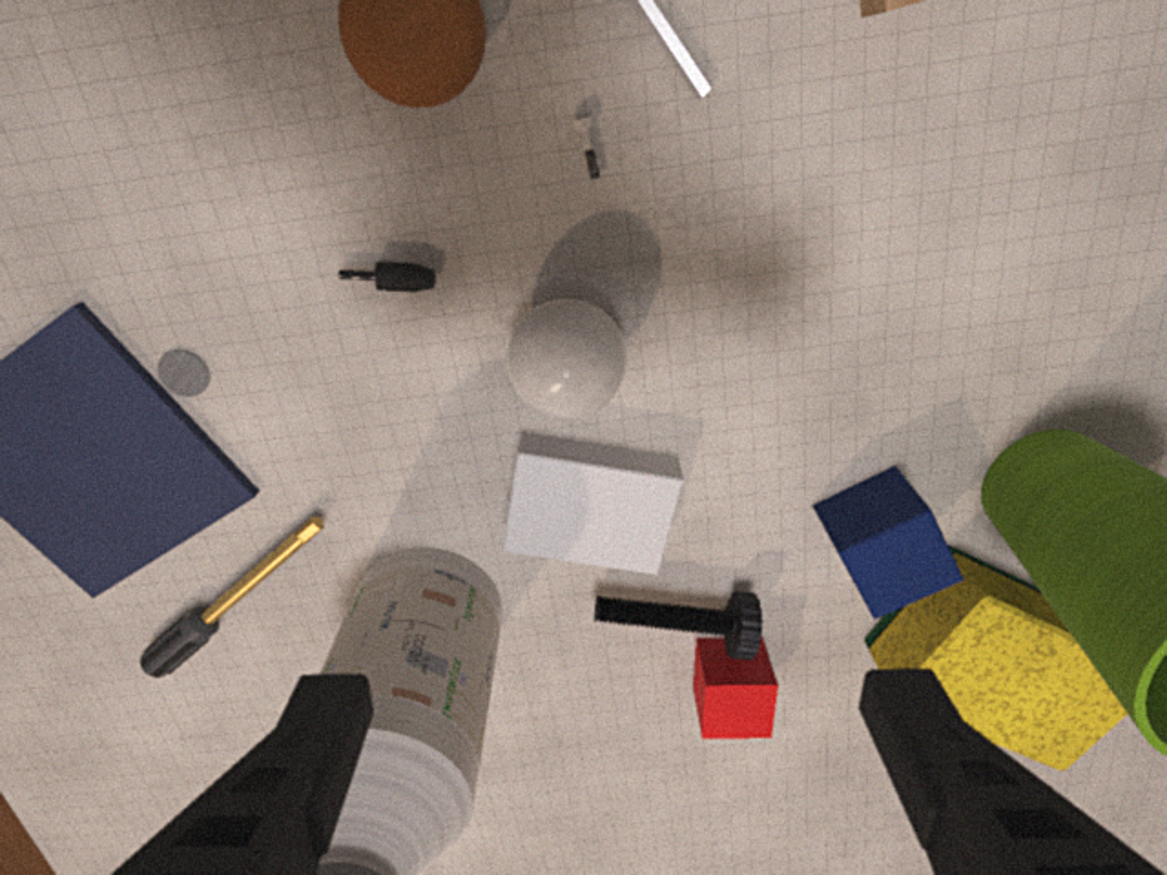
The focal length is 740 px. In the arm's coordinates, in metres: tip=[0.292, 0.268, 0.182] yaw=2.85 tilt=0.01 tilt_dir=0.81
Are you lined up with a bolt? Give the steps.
Bolt: pixel (588, 143)
Going straight down, the gripper lands at: (598, 360)
Error right in the image: about -0.003 m
Error up in the image: about 0.065 m
Image right, in the arm's axes = (cos(yaw), sin(yaw)) = (cos(2.85), sin(2.85)) = (-0.958, 0.287)
Image up, in the arm's axes = (-sin(yaw), cos(yaw)) = (-0.287, -0.958)
Move = error right * image right + error up * image up = -0.003 * (-0.958, 0.287) + 0.065 * (-0.287, -0.958) = (-0.016, -0.063) m
Goal = tip + move = (0.292, 0.268) + (-0.016, -0.063) = (0.276, 0.205) m
Length of the move = sqrt((-0.016)^2 + (-0.063)^2) = 0.065 m
Lined up (within 0.02 m)? 0.065 >= 0.02, so no
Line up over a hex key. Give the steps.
Hex key: pixel (673, 46)
Going straight down, the gripper lands at: (598, 360)
Error right in the image: about 0.025 m
Error up in the image: about 0.094 m
Image right, in the arm's axes = (cos(yaw), sin(yaw)) = (cos(2.85), sin(2.85)) = (-0.958, 0.287)
Image up, in the arm's axes = (-sin(yaw), cos(yaw)) = (-0.287, -0.958)
Move = error right * image right + error up * image up = 0.025 * (-0.958, 0.287) + 0.094 * (-0.287, -0.958) = (-0.051, -0.083) m
Goal = tip + move = (0.292, 0.268) + (-0.051, -0.083) = (0.241, 0.185) m
Length of the move = sqrt((-0.051)^2 + (-0.083)^2) = 0.097 m
Already lined up (within 0.02 m)? 0.097 >= 0.02, so no
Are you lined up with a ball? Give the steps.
Ball: pixel (566, 358)
Going straight down, the gripper lands at: (598, 360)
Error right in the image: about -0.010 m
Error up in the image: about 0.002 m
Image right, in the arm's axes = (cos(yaw), sin(yaw)) = (cos(2.85), sin(2.85)) = (-0.958, 0.287)
Image up, in the arm's axes = (-sin(yaw), cos(yaw)) = (-0.287, -0.958)
Move = error right * image right + error up * image up = -0.010 * (-0.958, 0.287) + 0.002 * (-0.287, -0.958) = (0.009, -0.005) m
Goal = tip + move = (0.292, 0.268) + (0.009, -0.005) = (0.301, 0.263) m
Length of the move = sqrt(0.009^2 + (-0.005)^2) = 0.010 m
Lined up (within 0.02 m)? 0.010 < 0.02, so yes
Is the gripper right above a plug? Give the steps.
Plug: pixel (394, 276)
Going straight down, the gripper lands at: (598, 360)
Error right in the image: about -0.071 m
Error up in the image: about 0.022 m
Image right, in the arm's axes = (cos(yaw), sin(yaw)) = (cos(2.85), sin(2.85)) = (-0.958, 0.287)
Image up, in the arm's axes = (-sin(yaw), cos(yaw)) = (-0.287, -0.958)
Move = error right * image right + error up * image up = -0.071 * (-0.958, 0.287) + 0.022 * (-0.287, -0.958) = (0.062, -0.041) m
Goal = tip + move = (0.292, 0.268) + (0.062, -0.041) = (0.354, 0.227) m
Length of the move = sqrt(0.062^2 + (-0.041)^2) = 0.074 m
Lined up (within 0.02 m)? 0.074 >= 0.02, so no
